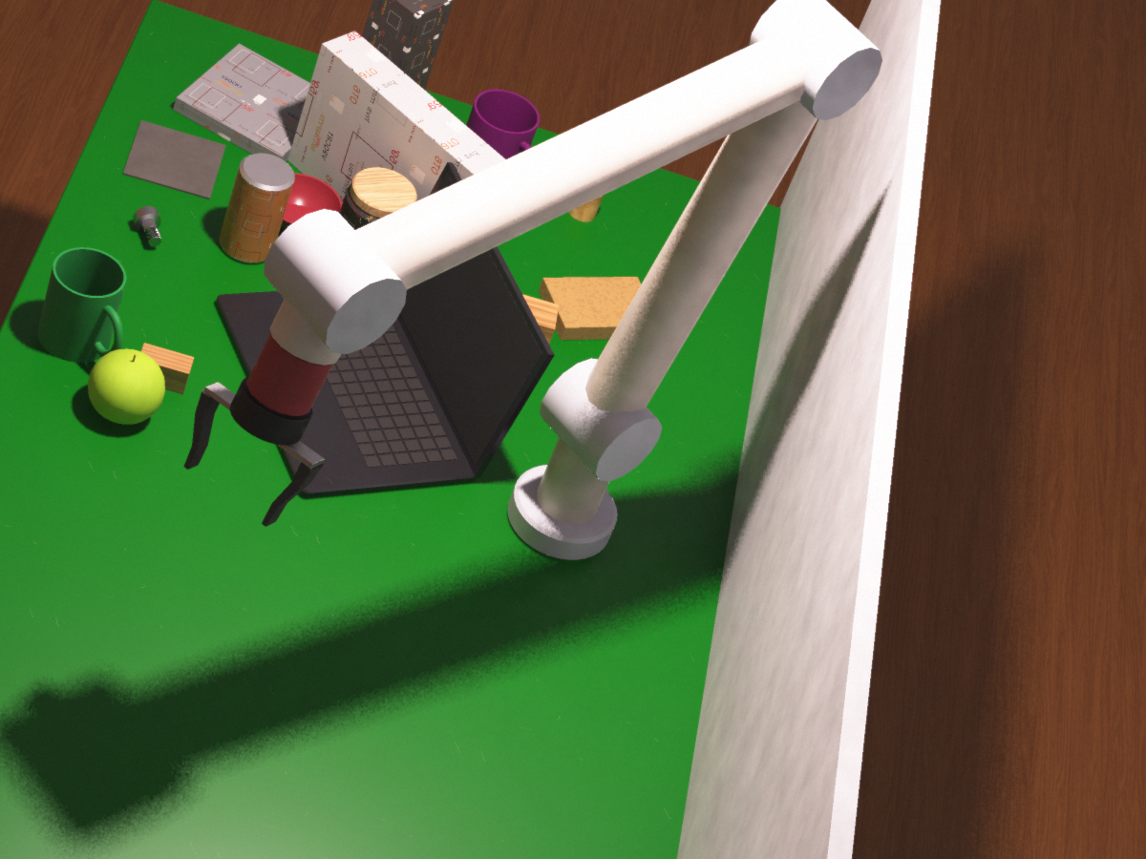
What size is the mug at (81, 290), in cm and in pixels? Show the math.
True span ≈ 12.8 cm
Endpoints: (78, 362), (84, 248)
Span in pixels = √((84 − 78)² + (362 − 248)²) = 114 px
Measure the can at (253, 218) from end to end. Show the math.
True span ≈ 13.2 cm
Endpoints: (241, 260), (272, 155)
Span in pixels = √((272 − 241)² + (260 − 155)²) = 109 px
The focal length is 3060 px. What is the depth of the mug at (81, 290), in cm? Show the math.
Distance = focal length × true span ÷ span in pixels = 3060 × 12.8 ÷ 114 = 343.6 cm
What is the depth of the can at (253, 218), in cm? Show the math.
Distance = focal length × true span ÷ span in pixels = 3060 × 13.2 ÷ 109 = 370.6 cm
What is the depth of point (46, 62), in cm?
491.3
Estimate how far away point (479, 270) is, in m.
3.47
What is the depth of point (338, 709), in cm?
316.9
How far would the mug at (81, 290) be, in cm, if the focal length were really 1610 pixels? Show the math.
Distance = focal length × true span ÷ span in pixels = 1610 × 12.8 ÷ 114 = 180.8 cm
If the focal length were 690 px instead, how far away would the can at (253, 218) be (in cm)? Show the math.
Distance = focal length × true span ÷ span in pixels = 690 × 13.2 ÷ 109 = 83.6 cm
